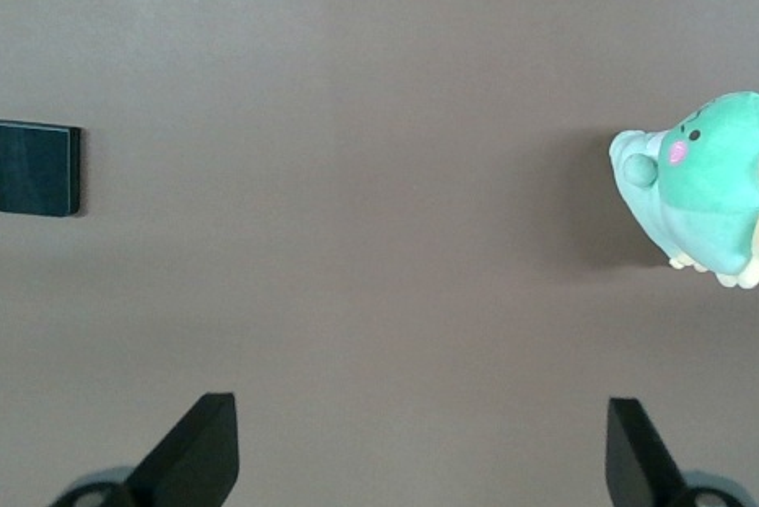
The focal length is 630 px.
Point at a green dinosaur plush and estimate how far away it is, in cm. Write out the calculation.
Location: (720, 188)
Edge pixels: (695, 113), (757, 283)
Apparent size = √((757 − 695)² + (283 − 113)²) = 181 px
Actual size ≈ 12.1 cm
Distance = focal length × actual size / apparent size = 630 × 12.1 / 181 = 42.1 cm
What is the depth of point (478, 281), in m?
0.598
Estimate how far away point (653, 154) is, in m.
0.485
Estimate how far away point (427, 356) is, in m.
0.610
